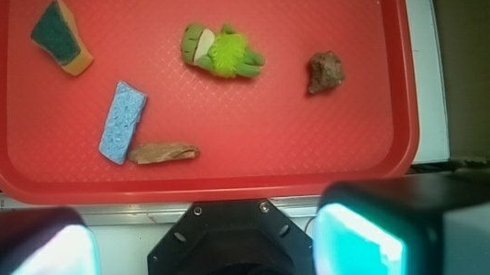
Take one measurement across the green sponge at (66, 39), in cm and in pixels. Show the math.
Physical size ~ 5.7 cm
Edges: (42, 15), (90, 63)
Size in the image = sqrt((90 - 42)**2 + (63 - 15)**2) = 68 px
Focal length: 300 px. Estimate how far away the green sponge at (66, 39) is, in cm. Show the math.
Distance from the camera = focal length * physical size / size in the image = 300 * 5.7 / 68 = 25.1 cm
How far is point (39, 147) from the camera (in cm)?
27.6
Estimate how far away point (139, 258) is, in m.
0.274
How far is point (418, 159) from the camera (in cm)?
28.4
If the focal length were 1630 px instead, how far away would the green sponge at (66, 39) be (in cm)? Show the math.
Distance from the camera = focal length * physical size / size in the image = 1630 * 5.7 / 68 = 136.6 cm
